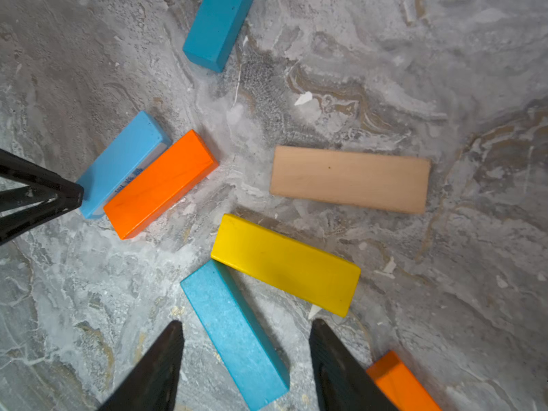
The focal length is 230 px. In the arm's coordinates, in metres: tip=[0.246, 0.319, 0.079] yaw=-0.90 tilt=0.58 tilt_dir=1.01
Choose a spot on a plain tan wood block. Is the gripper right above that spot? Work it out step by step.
Plain tan wood block: at (356, 178)
Where the gripper would land: (270, 289)
Error right in the picture ≈ 0.053 m
Error up in the picture ≈ 0.069 m
Picture right, in the arm's axes = (cos(yaw), sin(yaw)) = (cos(-0.90), sin(-0.90)) = (0.622, -0.783)
Picture up, in the arm's axes = (-sin(yaw), cos(yaw)) = (0.783, 0.622)
Move = error right × picture right + error up × picture up = 0.053 × (0.622, -0.783) + 0.069 × (0.783, 0.622) = (0.087, 0.001) m
Goal = tip + move = (0.246, 0.319) + (0.087, 0.001) = (0.333, 0.320) m
Length of the move = √(0.087² + 0.001²) = 0.087 m
Lined up (within 0.02 m)? 0.087 ≥ 0.02, so no
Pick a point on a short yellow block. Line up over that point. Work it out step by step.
Short yellow block: at (293, 266)
Where the gripper would land: (270, 289)
Error right in the picture ≈ 0.016 m
Error up in the picture ≈ 0.018 m
Picture right, in the arm's axes = (cos(yaw), sin(yaw)) = (cos(-0.90), sin(-0.90)) = (0.622, -0.783)
Picture up, in the arm's axes = (-sin(yaw), cos(yaw)) = (0.783, 0.622)
Move = error right × picture right + error up × picture up = 0.016 × (0.622, -0.783) + 0.018 × (0.783, 0.622) = (0.024, -0.001) m
Goal = tip + move = (0.246, 0.319) + (0.024, -0.001) = (0.270, 0.318) m
Length of the move = √(0.024² + (-0.001)²) = 0.024 m
Already lined up (within 0.02 m)? 0.024 ≥ 0.02, so no
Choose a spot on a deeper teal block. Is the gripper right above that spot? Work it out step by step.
Deeper teal block: at (256, 367)
Where the gripper would land: (270, 289)
Error right in the picture ≈ -0.007 m
Error up in the picture ≈ -0.041 m
Picture right, in the arm's axes = (cos(yaw), sin(yaw)) = (cos(-0.90), sin(-0.90)) = (0.622, -0.783)
Picture up, in the arm's axes = (-sin(yaw), cos(yaw)) = (0.783, 0.622)
Move = error right × picture right + error up × picture up = -0.007 × (0.622, -0.783) + (-0.041) × (0.783, 0.622) = (-0.036, -0.020) m
Goal = tip + move = (0.246, 0.319) + (-0.036, -0.020) = (0.210, 0.299) m
Length of the move = √((-0.036)² + (-0.020)²) = 0.041 m
Lined up (within 0.02 m)? 0.041 ≥ 0.02, so no
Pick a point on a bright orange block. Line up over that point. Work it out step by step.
Bright orange block: at (187, 161)
Where the gripper would land: (270, 289)
Error right in the picture ≈ -0.058 m
Error up in the picture ≈ 0.083 m
Picture right, in the arm's axes = (cos(yaw), sin(yaw)) = (cos(-0.90), sin(-0.90)) = (0.622, -0.783)
Picture up, in the arm's axes = (-sin(yaw), cos(yaw)) = (0.783, 0.622)
Move = error right × picture right + error up × picture up = -0.058 × (0.622, -0.783) + 0.083 × (0.783, 0.622) = (0.029, 0.097) m
Goal = tip + move = (0.246, 0.319) + (0.029, 0.097) = (0.275, 0.416) m
Length of the move = √(0.029² + 0.097²) = 0.101 m
Already lined up (within 0.02 m)? 0.101 ≥ 0.02, so no
